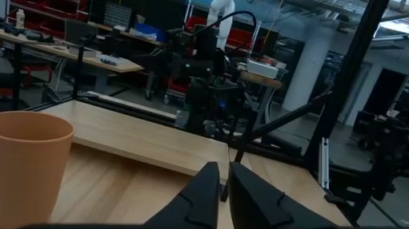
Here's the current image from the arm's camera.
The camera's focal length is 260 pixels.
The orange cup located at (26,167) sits 24 cm from the gripper's fingertips.
